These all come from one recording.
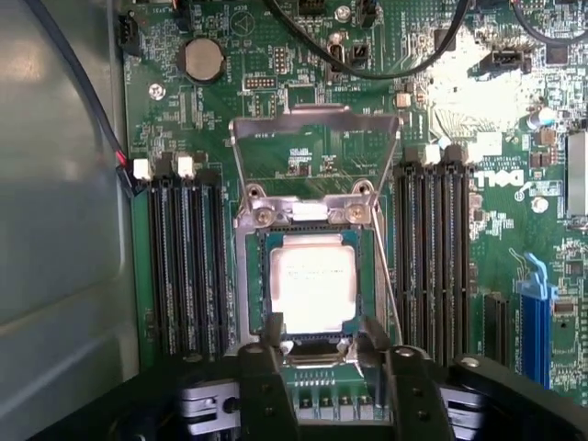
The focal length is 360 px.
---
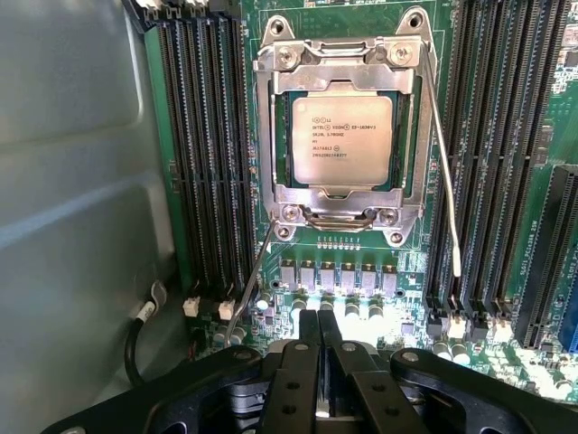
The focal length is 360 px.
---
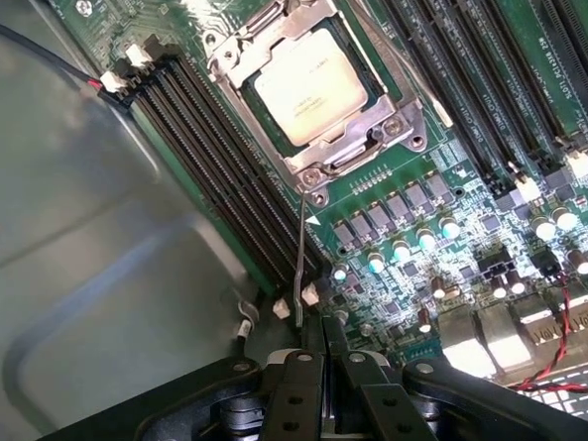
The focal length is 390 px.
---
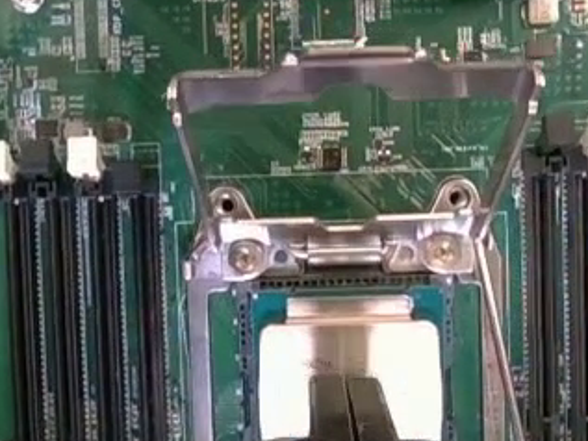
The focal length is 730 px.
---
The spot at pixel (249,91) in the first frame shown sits 184 millimetres from the camera.
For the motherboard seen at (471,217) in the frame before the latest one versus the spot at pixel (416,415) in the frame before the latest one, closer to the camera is the spot at pixel (416,415) in the frame before the latest one.
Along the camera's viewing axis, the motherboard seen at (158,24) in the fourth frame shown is 177 millimetres out.
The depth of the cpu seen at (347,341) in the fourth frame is 172 millimetres.
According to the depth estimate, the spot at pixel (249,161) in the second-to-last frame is 204 millimetres from the camera.
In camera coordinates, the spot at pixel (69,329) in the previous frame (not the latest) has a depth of 136 millimetres.
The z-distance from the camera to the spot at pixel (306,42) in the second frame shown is 147 millimetres.
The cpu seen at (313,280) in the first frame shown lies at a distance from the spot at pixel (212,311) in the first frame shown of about 55 millimetres.
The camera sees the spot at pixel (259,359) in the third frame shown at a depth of 209 millimetres.
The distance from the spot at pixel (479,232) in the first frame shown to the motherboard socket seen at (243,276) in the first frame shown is 126 millimetres.
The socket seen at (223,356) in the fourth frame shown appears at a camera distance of 180 millimetres.
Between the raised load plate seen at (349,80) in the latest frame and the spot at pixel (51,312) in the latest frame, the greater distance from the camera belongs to the spot at pixel (51,312) in the latest frame.
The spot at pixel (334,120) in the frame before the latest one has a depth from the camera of 182 millimetres.
